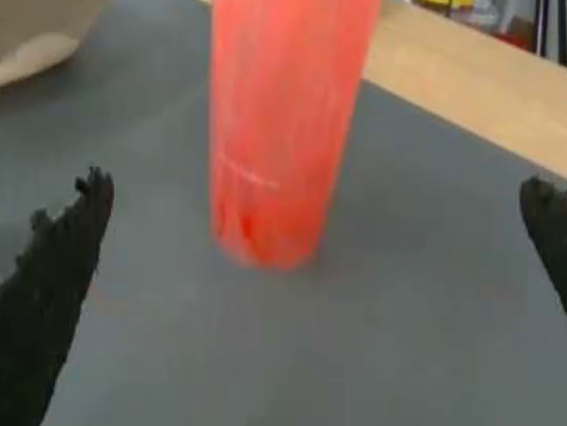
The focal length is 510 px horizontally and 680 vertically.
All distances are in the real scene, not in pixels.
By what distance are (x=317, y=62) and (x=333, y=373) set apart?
9.3 centimetres

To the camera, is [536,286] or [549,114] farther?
[549,114]

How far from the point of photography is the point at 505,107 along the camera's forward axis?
0.39m

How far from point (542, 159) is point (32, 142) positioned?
12.78 inches

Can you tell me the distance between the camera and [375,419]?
0.20 meters

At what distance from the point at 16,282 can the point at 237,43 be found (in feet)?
0.36

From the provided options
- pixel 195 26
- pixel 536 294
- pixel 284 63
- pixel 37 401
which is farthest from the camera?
pixel 195 26

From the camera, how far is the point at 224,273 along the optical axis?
228 millimetres

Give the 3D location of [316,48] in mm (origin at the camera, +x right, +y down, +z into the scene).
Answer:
(12, -45, 182)

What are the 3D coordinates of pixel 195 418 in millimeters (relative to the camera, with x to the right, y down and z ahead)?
(-32, 55, 182)

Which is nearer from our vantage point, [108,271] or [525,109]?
[108,271]

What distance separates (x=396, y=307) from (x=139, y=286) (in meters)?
0.12

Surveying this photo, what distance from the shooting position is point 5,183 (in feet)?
0.78

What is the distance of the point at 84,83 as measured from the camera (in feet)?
1.00

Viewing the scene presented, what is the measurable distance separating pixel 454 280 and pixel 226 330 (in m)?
0.12

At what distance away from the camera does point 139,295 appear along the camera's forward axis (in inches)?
8.31

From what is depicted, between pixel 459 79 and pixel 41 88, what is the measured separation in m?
0.31

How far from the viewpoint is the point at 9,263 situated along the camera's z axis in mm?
88

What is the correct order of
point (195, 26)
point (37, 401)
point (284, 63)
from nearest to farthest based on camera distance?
point (37, 401), point (284, 63), point (195, 26)

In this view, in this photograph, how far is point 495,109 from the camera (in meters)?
0.39

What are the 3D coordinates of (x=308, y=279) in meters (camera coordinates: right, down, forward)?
(0.012, 0.023, 0.235)

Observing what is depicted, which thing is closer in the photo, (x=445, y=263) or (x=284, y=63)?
(x=284, y=63)

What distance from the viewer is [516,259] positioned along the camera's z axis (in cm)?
27.5
